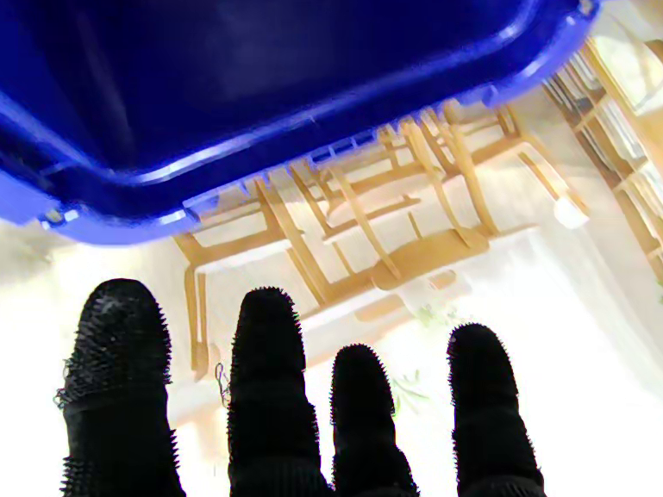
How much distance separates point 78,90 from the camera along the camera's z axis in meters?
0.17

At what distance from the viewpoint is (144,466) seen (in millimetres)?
89

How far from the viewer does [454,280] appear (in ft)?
2.03

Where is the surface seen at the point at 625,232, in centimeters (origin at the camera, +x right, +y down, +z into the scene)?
(44.1, -2.3, 65.5)

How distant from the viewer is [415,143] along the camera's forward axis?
2.286 feet

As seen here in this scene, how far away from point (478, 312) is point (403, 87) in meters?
0.46

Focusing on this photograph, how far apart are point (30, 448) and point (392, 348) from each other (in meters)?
0.40

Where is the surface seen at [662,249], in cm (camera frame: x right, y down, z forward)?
(49.5, 0.1, 64.5)

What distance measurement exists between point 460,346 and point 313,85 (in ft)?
0.37

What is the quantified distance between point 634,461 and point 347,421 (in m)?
0.54

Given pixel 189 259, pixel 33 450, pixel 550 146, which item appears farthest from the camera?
pixel 550 146

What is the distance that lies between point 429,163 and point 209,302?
364 mm

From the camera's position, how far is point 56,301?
0.58m

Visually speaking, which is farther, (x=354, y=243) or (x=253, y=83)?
(x=354, y=243)

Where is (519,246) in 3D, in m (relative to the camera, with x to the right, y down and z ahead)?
(0.272, -0.002, 0.650)

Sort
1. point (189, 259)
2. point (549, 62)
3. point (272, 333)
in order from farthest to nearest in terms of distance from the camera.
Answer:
1. point (189, 259)
2. point (549, 62)
3. point (272, 333)

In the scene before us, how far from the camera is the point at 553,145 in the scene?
0.70 m

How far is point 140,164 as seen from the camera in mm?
179

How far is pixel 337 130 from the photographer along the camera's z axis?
182mm

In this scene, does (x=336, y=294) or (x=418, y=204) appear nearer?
(x=336, y=294)

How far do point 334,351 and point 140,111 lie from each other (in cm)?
44.1

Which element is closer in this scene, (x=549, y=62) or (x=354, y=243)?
(x=549, y=62)

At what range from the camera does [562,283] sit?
622 millimetres
